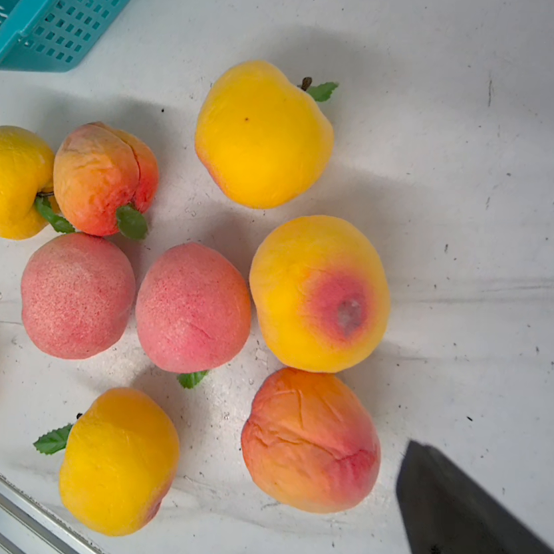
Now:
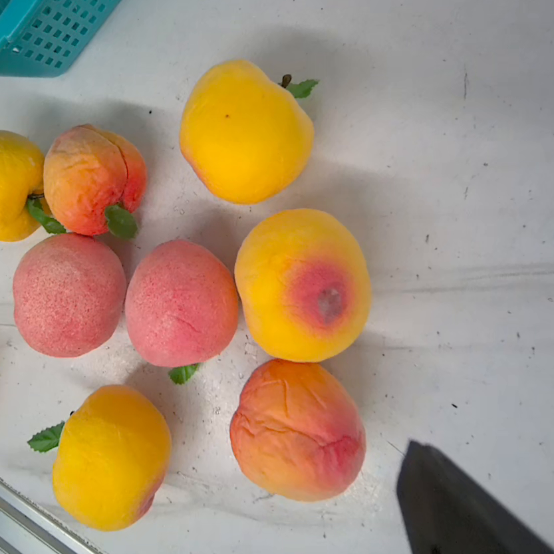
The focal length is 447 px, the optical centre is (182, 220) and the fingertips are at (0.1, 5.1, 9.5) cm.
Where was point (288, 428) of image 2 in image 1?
[303, 440]
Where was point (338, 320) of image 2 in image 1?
[357, 333]
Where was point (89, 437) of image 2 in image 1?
[97, 442]
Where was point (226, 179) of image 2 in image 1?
[243, 184]
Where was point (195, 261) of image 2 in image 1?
[209, 266]
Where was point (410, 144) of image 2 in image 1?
[431, 151]
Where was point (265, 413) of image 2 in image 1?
[279, 423]
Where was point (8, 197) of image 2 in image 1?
[17, 195]
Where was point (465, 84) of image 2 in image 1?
[490, 91]
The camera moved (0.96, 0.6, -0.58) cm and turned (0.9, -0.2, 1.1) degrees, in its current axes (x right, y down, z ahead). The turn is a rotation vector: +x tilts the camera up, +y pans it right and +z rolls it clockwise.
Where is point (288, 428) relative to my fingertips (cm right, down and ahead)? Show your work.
Match in image 1: (303, 440)
Lens distortion: small
Without the rotation = (303, 440) rotated by (-0.9, 0.2, -1.1) degrees = (310, 447)
Disparity in x = 310 - 288 = 22 px
Pixels from centre = 310 - 182 = 128 px
Depth = (focal length * move right - pixels from centre * move ahead) / disparity = (447 * 0.96 - 128 * (-0.58)) / 22 = (429.12 - (-74.24)) / 22 = 503.36 / 22 = 22.9 cm
Right of the camera ~ 5.4 cm
Down from the camera ~ 9.9 cm
From the fingertips = (right, down, depth) - fingertips = (5.4, 9.9, 22.9) - (0.1, 5.1, 9.5) = (5.3, 4.8, 13.4) cm
Would the fingertips close on that exact spot? no
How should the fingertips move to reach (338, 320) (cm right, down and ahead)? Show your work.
Match in image 1: (357, 333)
Lens distortion: small
Without the rotation = (357, 333) rotated by (-0.9, 0.2, -1.1) degrees = (362, 337)
Disparity in x = 362 - 338 = 24 px
Pixels from centre = 362 - 182 = 180 px
Depth = (focal length * move right - pixels from centre * move ahead) / disparity = (447 * 0.96 - 180 * (-0.58)) / 24 = (429.12 - (-104.4)) / 24 = 533.52 / 24 = 22.2 cm
Right of the camera ~ 7.7 cm
Down from the camera ~ 4.6 cm
From the fingertips = (right, down, depth) - fingertips = (7.7, 4.6, 22.2) - (0.1, 5.1, 9.5) = (7.6, -0.5, 12.7) cm
Would the fingertips close on that exact spot? no
